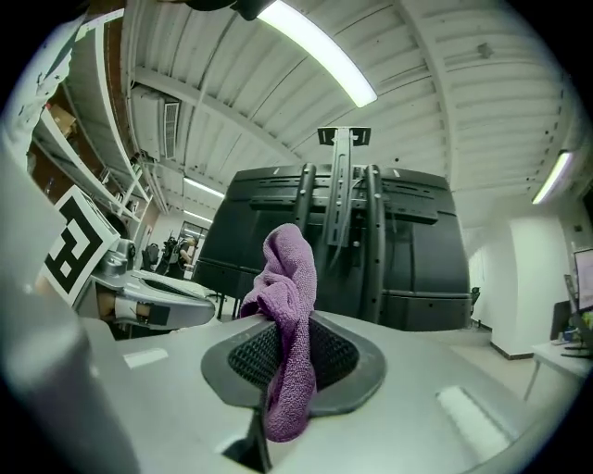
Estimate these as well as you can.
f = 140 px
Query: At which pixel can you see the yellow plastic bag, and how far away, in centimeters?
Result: I can't find the yellow plastic bag in this picture.
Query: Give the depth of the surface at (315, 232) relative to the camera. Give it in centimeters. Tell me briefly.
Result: I'd say 44.8 centimetres.
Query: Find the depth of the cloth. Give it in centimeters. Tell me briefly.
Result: It's about 8.3 centimetres away.
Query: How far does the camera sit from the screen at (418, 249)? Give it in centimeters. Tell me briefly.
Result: The depth is 38.8 centimetres.
